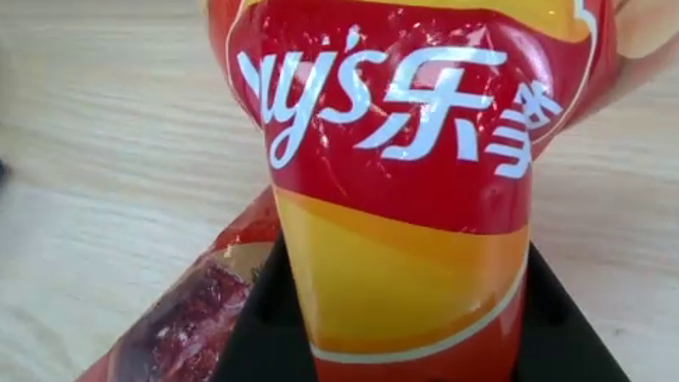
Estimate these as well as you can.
- From the camera's viewpoint, is the surface at (109,73) closer in than the bag located at (398,195)? True or false?
- False
- From the camera's viewpoint, is the surface at (136,97) closer in than the surface at (613,197)? True or false?
- False
- From the camera's viewpoint, is the surface at (179,34) closer in than the surface at (74,344)? True or false?
- False
- How far away does the surface at (86,207) sit from the point where this was shot? Tell me briefly.
- Its depth is about 28.9 cm.
